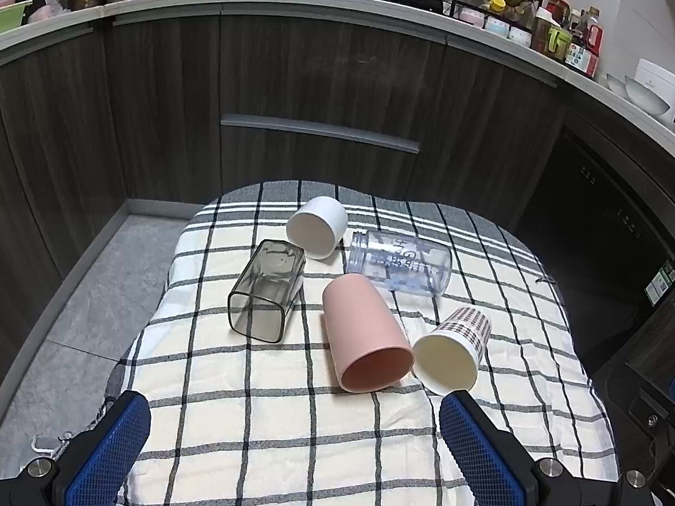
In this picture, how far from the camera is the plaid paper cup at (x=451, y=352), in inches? Roughly 12.2 inches from the viewpoint.
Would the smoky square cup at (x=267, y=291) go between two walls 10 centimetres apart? yes
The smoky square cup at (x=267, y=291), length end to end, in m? That's around 0.110 metres.
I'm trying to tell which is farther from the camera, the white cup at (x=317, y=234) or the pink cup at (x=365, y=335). The white cup is deeper.
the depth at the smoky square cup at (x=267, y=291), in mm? Close to 331 millimetres.
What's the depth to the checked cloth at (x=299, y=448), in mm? Close to 292 millimetres.
